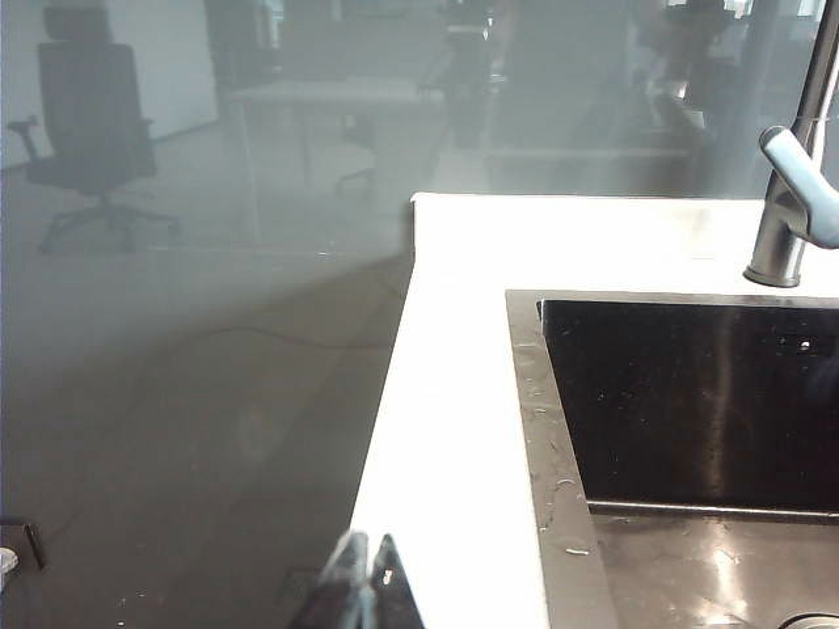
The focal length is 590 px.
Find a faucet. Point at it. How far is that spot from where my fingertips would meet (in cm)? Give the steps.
Where the fingertips would meet: at (372, 554), depth ≈ 9.5 cm
Faucet: at (802, 203), depth ≈ 45.9 cm
Ahead = object depth - fingertip depth = 45.9 - 9.5 = 36.4 cm
Right of the fingertips ≈ 29.5 cm
Down from the fingertips ≈ -12.4 cm
Straight-line distance = sqrt(ahead^2 + right^2 + down^2) = sqrt(36.4^2 + 29.5^2 + (-12.4)^2) = 48.5 cm
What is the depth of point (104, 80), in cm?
57.7
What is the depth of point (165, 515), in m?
0.791
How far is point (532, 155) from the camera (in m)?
0.595
